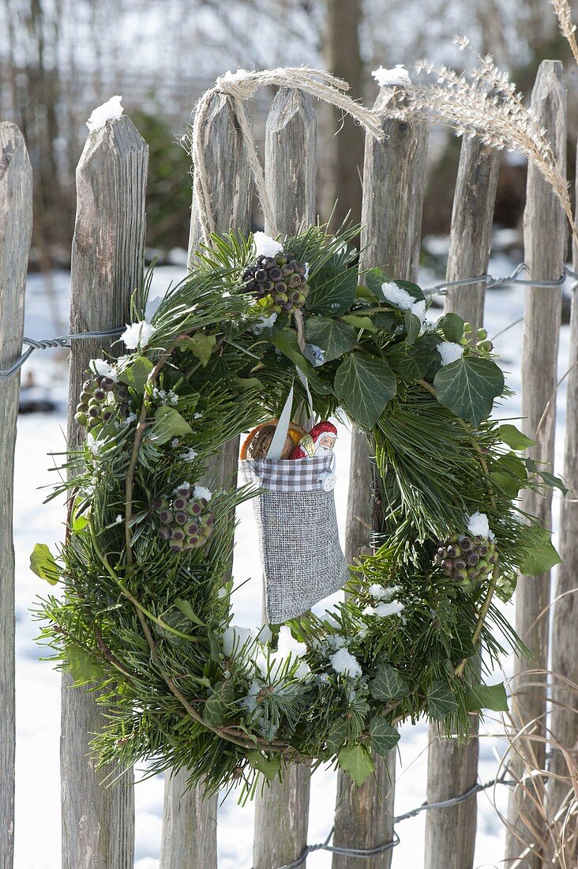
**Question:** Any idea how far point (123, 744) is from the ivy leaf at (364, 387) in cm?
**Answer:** 33.1

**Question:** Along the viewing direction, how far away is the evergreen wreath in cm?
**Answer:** 96.6

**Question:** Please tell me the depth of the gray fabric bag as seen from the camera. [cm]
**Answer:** 105.8

